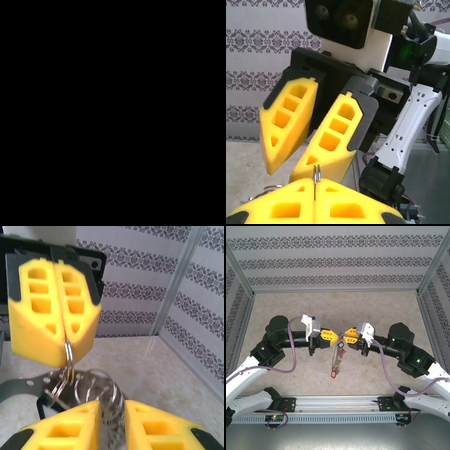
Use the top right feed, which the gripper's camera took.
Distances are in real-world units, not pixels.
Q: Could you work out the distance between point (437,149) and point (356,189)?
A: 35.1 centimetres
Q: Which is at a greater distance from the camera, point (407,36) or point (246,139)?
A: Point (246,139)
Q: How far away does point (341,84) sit from the point where this was shot?
A: 16.2 centimetres
Q: Tell me the distance from the camera to point (389,35).
A: 13.7 centimetres
Q: Calculate the distance from point (341,84) to point (389,35).
A: 4.7 centimetres
